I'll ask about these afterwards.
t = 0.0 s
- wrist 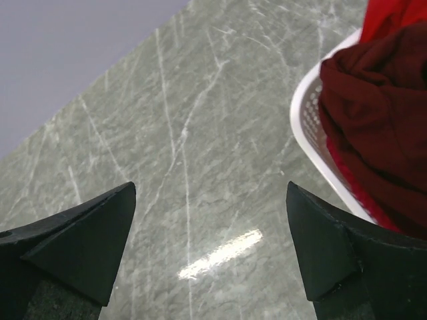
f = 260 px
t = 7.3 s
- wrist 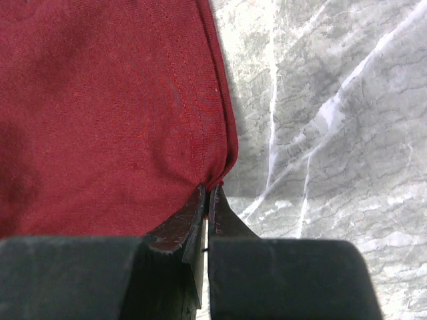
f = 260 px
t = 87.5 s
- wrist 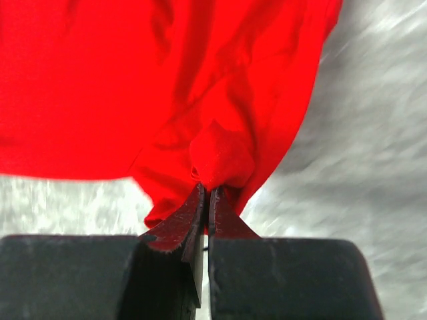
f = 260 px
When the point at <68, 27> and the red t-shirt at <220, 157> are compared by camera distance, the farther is the point at <68, 27>.
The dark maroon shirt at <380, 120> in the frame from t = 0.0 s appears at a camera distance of 24.1 cm.
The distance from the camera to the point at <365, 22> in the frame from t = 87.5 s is 17.5 cm.
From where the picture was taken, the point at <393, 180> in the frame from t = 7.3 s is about 13.4 cm away.
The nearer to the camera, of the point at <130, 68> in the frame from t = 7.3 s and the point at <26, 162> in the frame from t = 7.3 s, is the point at <130, 68> in the frame from t = 7.3 s.
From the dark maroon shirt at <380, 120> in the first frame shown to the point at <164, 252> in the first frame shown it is 34.6 cm.
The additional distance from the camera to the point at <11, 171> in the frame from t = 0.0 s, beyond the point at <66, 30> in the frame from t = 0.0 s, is 15.0 cm.
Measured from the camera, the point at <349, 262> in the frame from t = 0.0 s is 7.7 cm away.
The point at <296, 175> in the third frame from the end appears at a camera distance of 36.4 cm.
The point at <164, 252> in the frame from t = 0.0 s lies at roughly 41.4 cm from the camera.
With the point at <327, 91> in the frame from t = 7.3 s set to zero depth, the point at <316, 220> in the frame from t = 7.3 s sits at 3.0 cm.
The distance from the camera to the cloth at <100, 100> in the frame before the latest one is 13.6 cm.
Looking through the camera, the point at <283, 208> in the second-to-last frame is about 15.1 cm away.
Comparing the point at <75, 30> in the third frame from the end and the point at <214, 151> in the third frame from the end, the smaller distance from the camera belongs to the point at <214, 151> in the third frame from the end.
